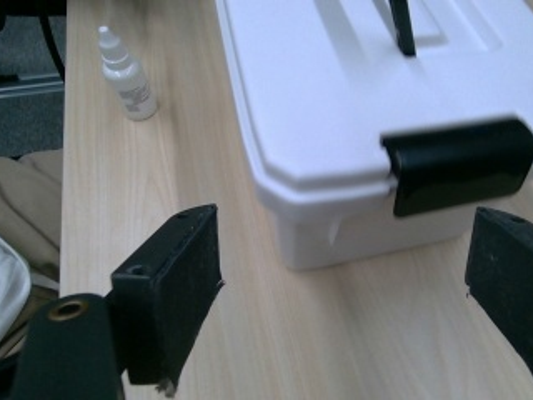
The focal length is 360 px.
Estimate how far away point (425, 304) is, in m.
0.270
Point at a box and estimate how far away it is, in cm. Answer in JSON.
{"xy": [392, 137], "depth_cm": 15.7}
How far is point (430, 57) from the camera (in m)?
0.185
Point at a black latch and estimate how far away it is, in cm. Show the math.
Pixel: (458, 165)
Edge pixels: (457, 128), (468, 203)
Size in the image = √((468 − 457)² + (203 − 128)²) = 76 px
Actual size ≈ 3.5 cm
Depth = focal length × actual size / size in the image = 360 × 3.5 / 76 = 16.6 cm
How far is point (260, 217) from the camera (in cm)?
29.4
